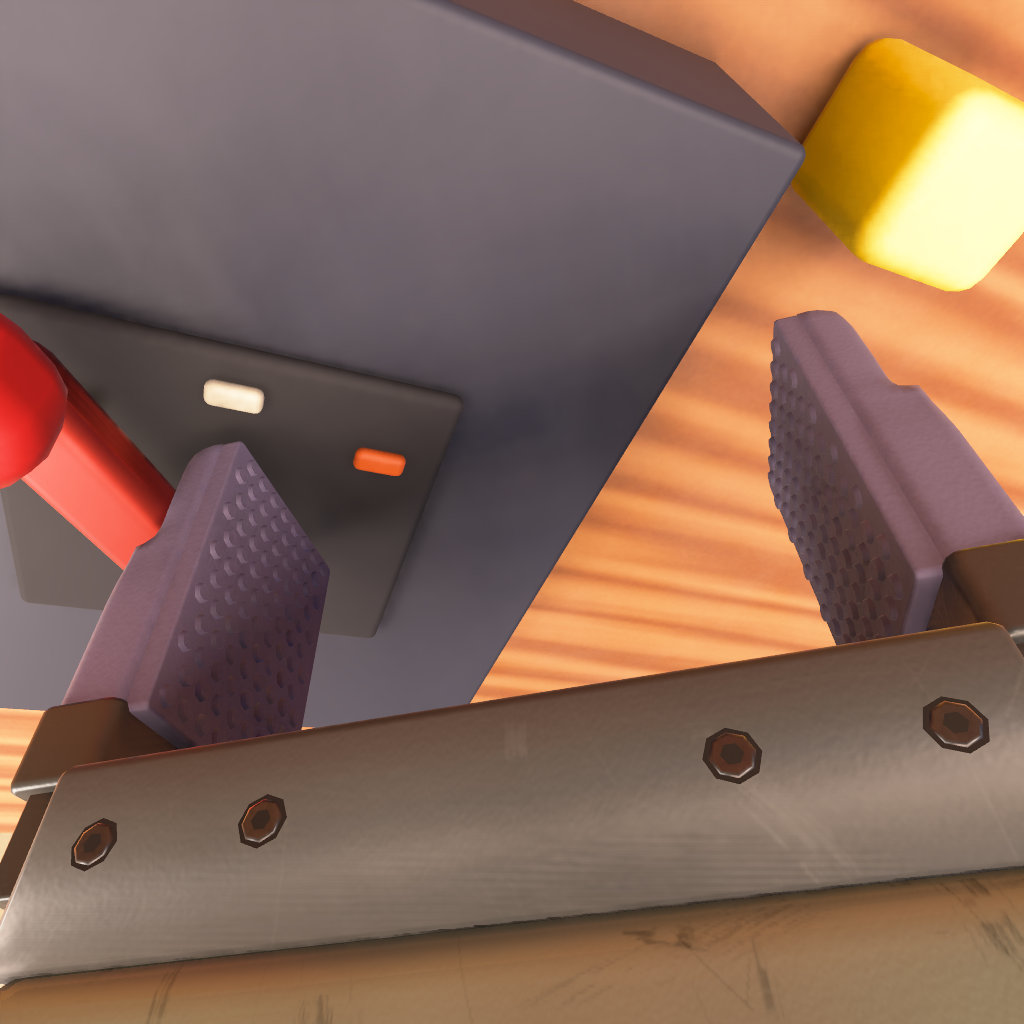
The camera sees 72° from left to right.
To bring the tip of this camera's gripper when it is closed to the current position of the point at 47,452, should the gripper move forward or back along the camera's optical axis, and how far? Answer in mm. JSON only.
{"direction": "back", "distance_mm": 39}

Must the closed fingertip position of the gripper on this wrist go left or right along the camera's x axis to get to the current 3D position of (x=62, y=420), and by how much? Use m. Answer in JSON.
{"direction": "left", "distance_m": 0.062}

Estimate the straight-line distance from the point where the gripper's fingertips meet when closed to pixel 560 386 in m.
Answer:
0.019

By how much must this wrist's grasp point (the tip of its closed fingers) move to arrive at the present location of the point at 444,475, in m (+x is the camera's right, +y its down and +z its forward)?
(-0.016, 0.001, 0.022)

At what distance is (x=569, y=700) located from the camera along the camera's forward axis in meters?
0.067

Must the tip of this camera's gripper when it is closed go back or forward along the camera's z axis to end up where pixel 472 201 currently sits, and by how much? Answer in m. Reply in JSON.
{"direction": "back", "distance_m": 0.020}

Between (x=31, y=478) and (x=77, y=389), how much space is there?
0.052 ft

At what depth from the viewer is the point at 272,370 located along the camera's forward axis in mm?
124

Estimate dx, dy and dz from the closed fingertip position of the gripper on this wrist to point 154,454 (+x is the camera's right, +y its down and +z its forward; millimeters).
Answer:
(-69, -2, 4)

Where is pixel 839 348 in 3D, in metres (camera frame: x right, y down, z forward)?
(0.047, -0.023, 0.101)

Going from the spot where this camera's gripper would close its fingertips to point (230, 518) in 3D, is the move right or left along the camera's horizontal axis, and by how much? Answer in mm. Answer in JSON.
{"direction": "left", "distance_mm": 47}

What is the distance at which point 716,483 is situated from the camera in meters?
0.235

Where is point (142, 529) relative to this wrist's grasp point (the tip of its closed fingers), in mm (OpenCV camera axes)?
(-62, 12, -15)

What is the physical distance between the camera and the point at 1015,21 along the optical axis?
144mm

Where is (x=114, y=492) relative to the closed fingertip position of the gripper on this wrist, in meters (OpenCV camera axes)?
(-0.063, 0.006, -0.022)

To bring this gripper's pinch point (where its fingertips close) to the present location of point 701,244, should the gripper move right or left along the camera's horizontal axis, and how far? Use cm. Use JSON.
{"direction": "right", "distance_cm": 3.1}

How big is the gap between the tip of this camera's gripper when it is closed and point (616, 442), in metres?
0.030

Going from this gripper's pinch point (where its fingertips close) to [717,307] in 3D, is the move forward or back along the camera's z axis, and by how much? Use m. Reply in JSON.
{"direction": "forward", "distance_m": 0.054}

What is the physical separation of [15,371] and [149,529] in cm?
3.6
